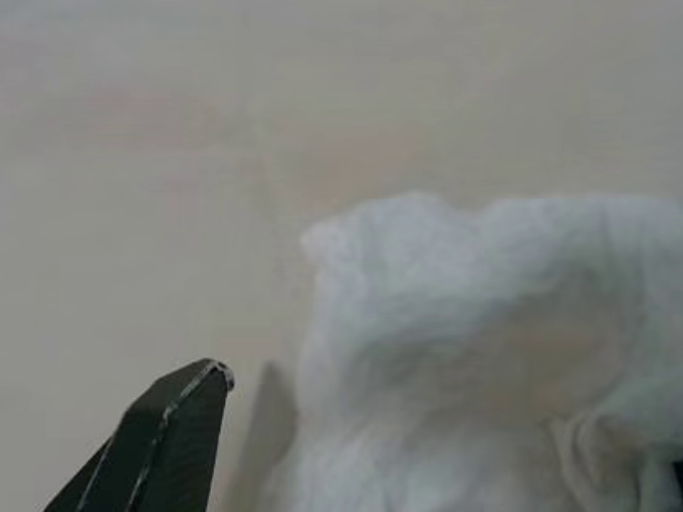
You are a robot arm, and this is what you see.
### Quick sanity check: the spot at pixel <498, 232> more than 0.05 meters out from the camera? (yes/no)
Yes.

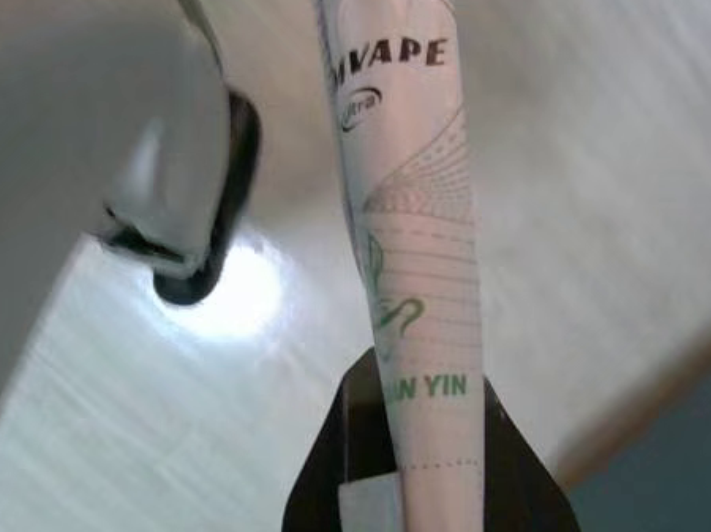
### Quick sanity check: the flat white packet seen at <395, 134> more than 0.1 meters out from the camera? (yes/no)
No.

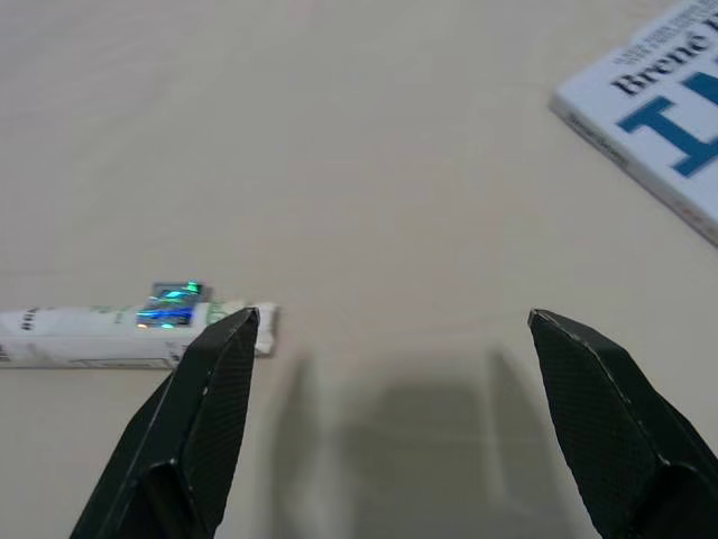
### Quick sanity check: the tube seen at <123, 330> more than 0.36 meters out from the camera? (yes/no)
No.

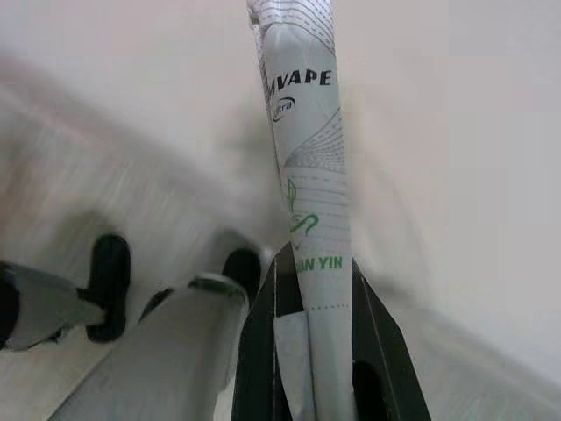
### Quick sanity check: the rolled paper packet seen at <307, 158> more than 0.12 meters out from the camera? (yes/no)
No.

